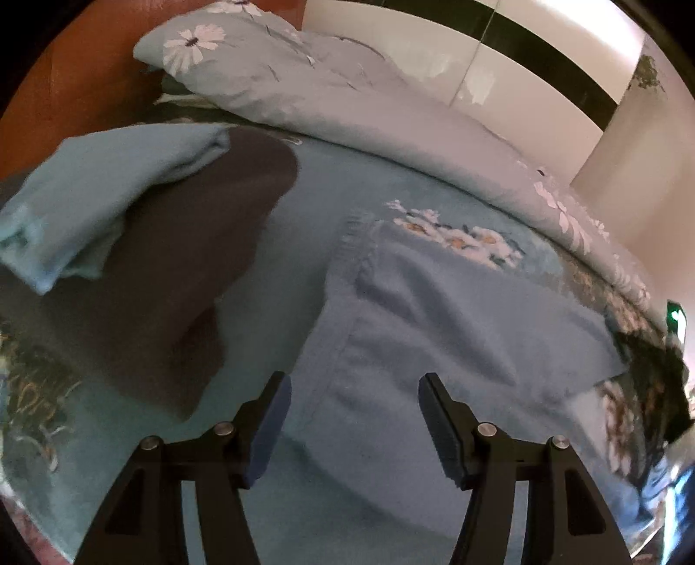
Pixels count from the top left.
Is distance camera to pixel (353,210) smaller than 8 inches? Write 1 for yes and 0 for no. 0
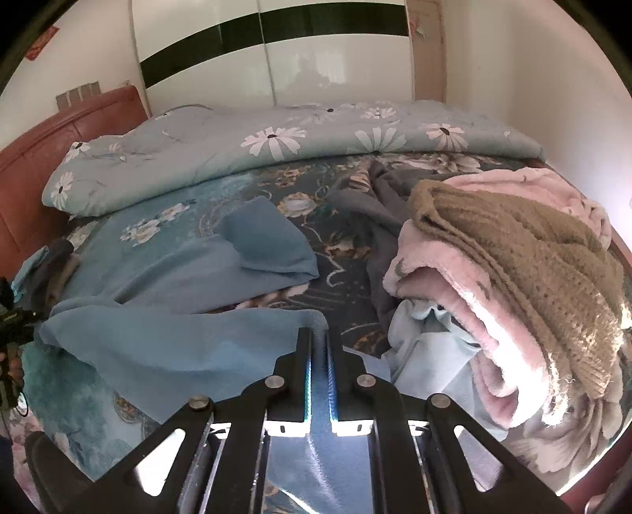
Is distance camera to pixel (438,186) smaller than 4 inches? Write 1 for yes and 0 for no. 0
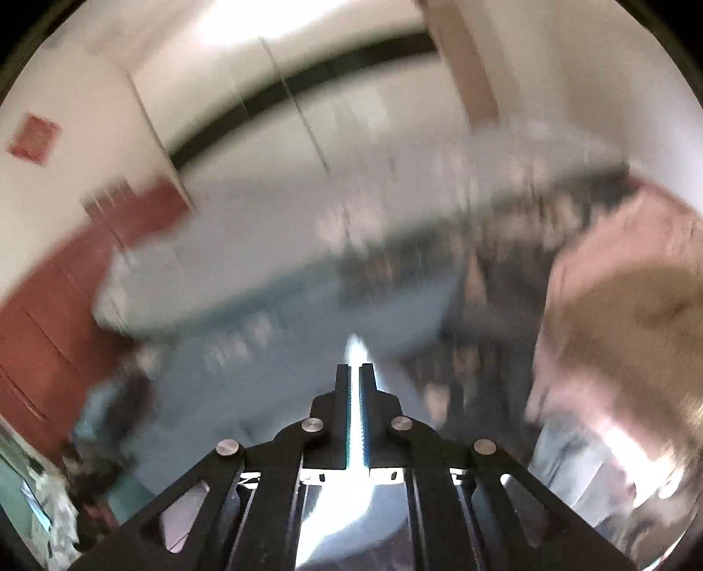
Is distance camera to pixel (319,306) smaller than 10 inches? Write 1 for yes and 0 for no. 0
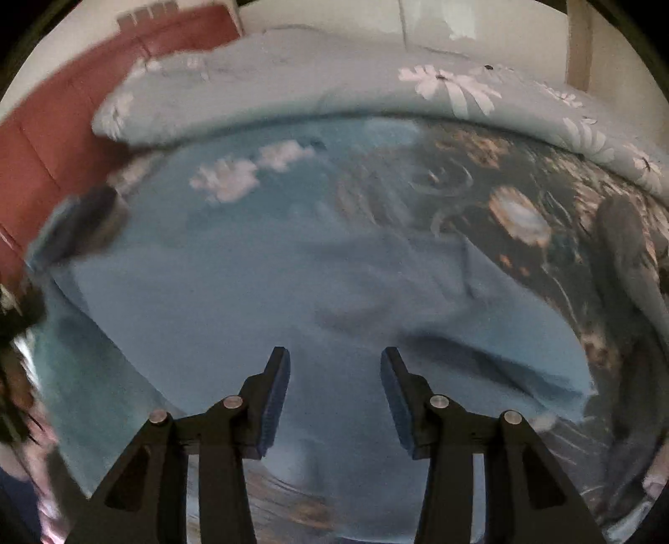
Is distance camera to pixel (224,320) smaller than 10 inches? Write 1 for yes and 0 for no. 1
